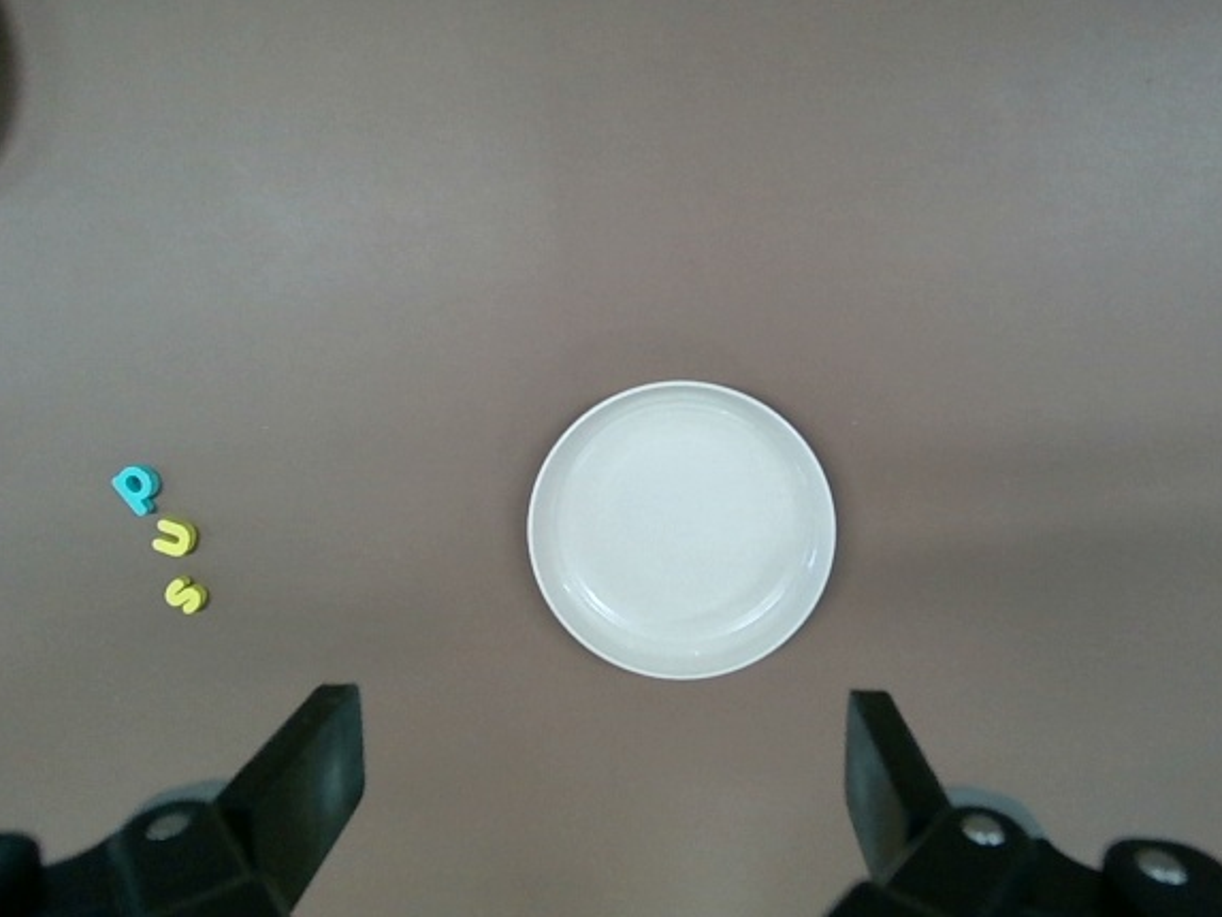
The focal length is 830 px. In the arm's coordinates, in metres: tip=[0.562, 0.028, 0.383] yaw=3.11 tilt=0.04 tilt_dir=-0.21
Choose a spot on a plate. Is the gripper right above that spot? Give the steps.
Plate: at (683, 517)
Going straight down, the gripper lands at: (668, 437)
Gap right in the image ≈ 0.009 m
Gap up in the image ≈ -0.055 m
Image right, in the arm's axes = (cos(yaw), sin(yaw)) = (cos(3.11), sin(3.11)) = (-1.000, 0.032)
Image up, in the arm's axes = (-sin(yaw), cos(yaw)) = (-0.032, -1.000)
Move = gap right * image right + gap up * image up = 0.009 * (-1.000, 0.032) + (-0.055) * (-0.032, -1.000) = (-0.007, 0.055) m
New position = tip + move = (0.562, 0.028) + (-0.007, 0.055) = (0.555, 0.083) m
Distance to move = sqrt((-0.007)^2 + 0.055^2) = 0.055 m
Lined up (within 0.02 m)? 0.055 >= 0.02, so no
